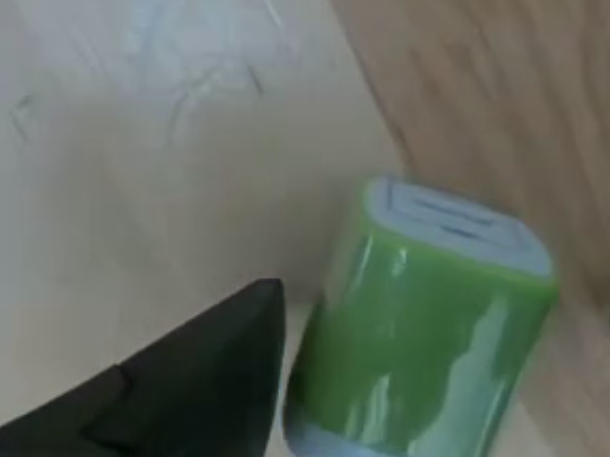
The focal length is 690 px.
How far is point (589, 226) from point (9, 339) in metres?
0.099

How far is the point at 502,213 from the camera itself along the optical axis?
0.346 ft

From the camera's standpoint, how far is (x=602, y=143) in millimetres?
100

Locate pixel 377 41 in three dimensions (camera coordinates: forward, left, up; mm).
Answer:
(100, -11, 28)

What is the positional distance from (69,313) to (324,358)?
0.052 meters

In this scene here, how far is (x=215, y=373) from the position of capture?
0.255 ft

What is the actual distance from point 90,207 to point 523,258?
6.8cm

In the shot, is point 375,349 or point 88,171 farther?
point 88,171

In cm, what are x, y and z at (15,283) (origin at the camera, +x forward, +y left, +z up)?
(12.1, 4.7, -0.9)

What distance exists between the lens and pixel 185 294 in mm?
118

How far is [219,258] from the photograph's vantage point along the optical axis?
0.115 m

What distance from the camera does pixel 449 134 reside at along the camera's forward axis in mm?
103

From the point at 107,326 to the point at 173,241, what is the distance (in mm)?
20

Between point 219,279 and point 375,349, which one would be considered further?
point 219,279

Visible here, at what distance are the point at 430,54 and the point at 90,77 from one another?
0.051 metres

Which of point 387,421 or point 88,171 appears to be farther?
point 88,171

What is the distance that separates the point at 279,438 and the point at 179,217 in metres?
0.044

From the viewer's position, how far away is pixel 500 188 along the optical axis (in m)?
0.105

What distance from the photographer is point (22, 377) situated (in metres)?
0.128

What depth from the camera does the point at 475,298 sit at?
0.083 m

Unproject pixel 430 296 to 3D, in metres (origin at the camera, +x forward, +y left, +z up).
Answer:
(0.084, -0.015, -0.008)
